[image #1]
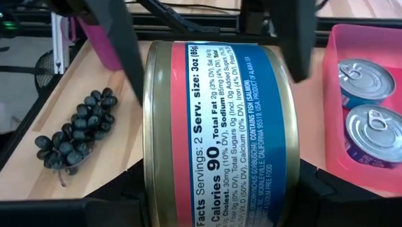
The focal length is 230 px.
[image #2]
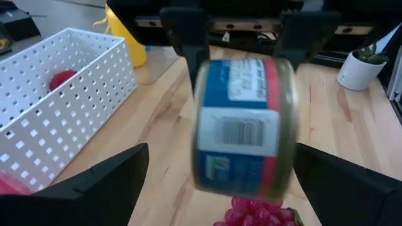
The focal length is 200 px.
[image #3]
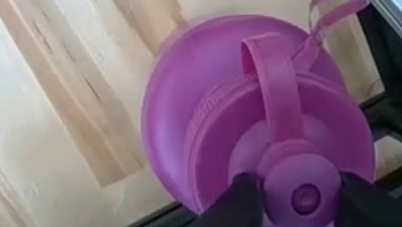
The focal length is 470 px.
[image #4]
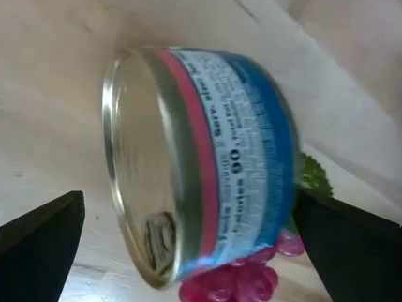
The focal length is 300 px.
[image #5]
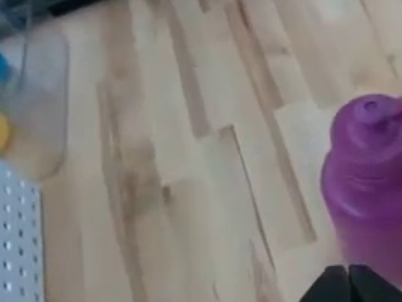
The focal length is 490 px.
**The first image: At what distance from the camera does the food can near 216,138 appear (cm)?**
6.4 cm

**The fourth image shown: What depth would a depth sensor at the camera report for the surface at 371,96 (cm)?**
20.8 cm

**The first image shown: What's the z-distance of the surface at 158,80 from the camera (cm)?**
7.0 cm

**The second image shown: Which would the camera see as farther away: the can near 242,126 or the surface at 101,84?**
the surface at 101,84

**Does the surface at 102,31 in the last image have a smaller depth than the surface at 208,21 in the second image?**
no

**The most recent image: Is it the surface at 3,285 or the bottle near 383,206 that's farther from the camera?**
the surface at 3,285

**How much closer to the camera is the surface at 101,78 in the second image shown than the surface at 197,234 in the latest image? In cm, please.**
9.7 cm

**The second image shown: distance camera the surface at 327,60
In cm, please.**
57.0 cm

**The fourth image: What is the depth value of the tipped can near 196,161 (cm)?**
7.6 cm

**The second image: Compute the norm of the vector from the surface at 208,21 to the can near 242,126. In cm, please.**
9.4 cm

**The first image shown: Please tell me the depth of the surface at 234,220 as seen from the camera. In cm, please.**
7.0 cm

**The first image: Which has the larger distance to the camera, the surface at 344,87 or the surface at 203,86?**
the surface at 344,87

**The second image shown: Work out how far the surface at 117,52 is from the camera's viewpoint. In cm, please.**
39.0 cm

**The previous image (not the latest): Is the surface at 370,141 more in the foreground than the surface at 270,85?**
no

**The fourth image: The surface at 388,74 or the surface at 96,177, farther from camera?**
the surface at 388,74

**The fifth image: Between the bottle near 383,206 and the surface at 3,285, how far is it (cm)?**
33.3 cm

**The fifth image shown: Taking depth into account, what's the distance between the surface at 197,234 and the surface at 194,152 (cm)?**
9.4 cm

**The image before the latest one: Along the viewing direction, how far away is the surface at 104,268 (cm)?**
18.6 cm

